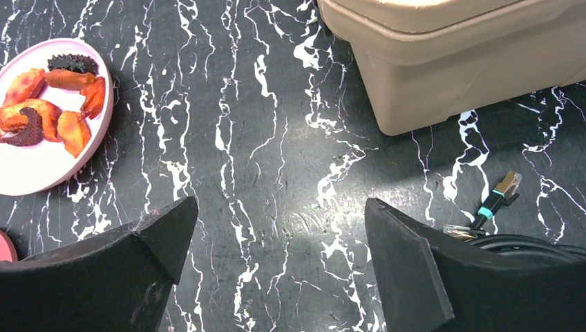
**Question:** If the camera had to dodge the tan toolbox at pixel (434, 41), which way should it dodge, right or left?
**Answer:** Left.

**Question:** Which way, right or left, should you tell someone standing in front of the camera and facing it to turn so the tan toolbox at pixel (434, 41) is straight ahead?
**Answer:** Left.

